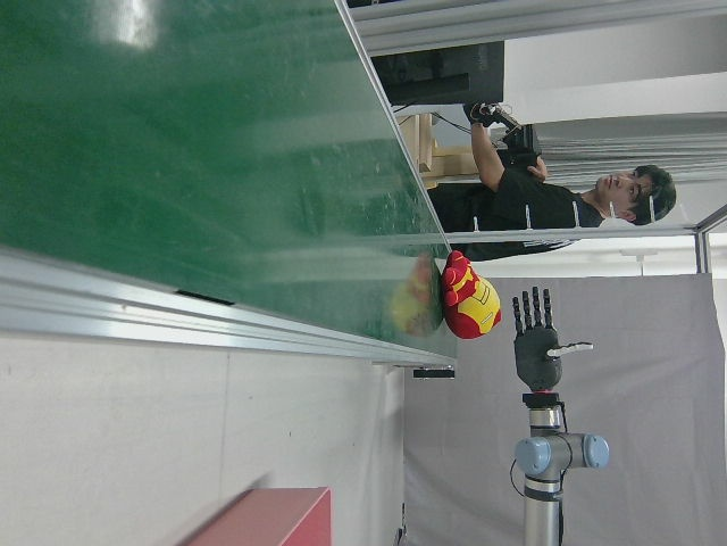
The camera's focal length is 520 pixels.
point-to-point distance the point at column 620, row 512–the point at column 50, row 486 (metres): 1.574
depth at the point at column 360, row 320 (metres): 0.455
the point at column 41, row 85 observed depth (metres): 0.136
